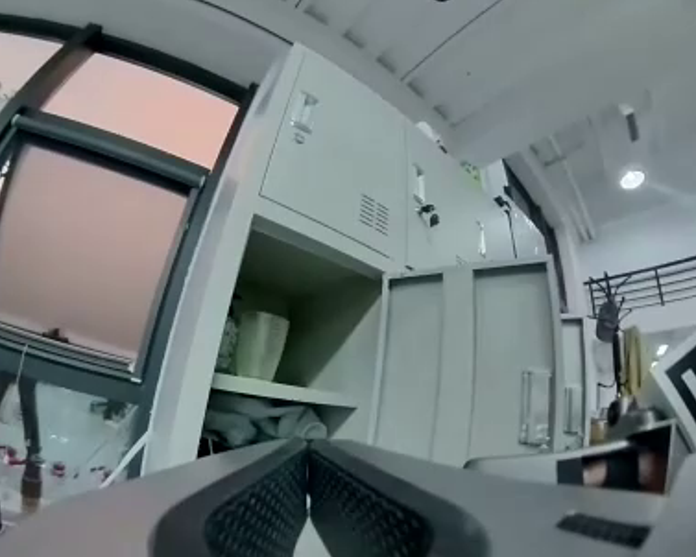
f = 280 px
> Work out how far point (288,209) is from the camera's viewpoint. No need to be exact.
Roughly 390 mm
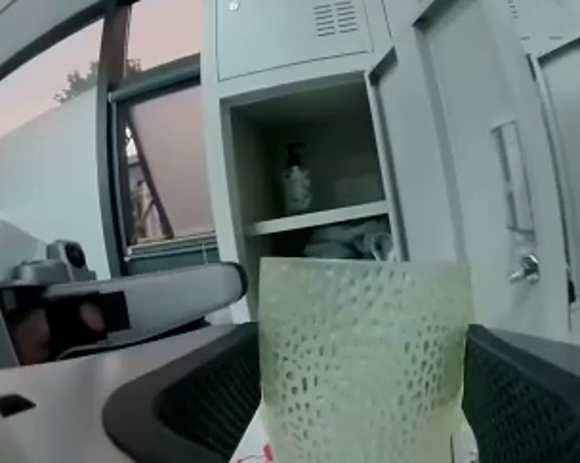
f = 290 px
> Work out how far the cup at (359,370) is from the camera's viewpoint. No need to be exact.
Roughly 76 mm
